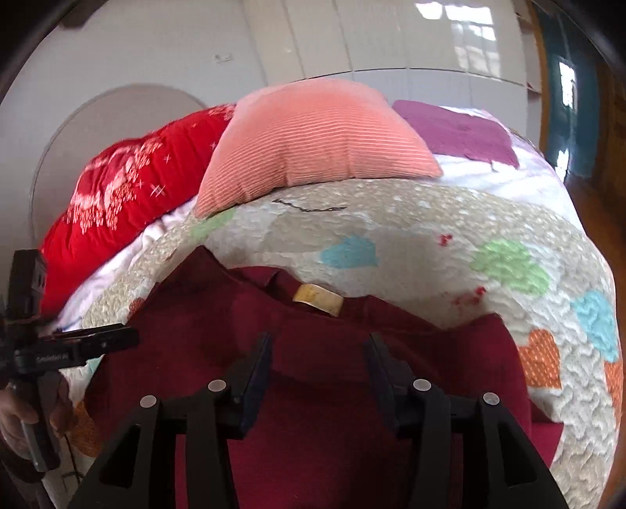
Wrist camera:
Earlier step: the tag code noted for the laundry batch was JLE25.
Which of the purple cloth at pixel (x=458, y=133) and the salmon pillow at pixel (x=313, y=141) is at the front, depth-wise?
the salmon pillow
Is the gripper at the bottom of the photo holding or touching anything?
Its jaws are over the dark red cloth, but it isn't clear whether they are touching it.
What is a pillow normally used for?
It is used to support the head while resting or sleeping.
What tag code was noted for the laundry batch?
JLE25
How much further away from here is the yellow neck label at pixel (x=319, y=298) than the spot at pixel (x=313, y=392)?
Around 6.8 cm deeper.
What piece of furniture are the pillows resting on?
A bed
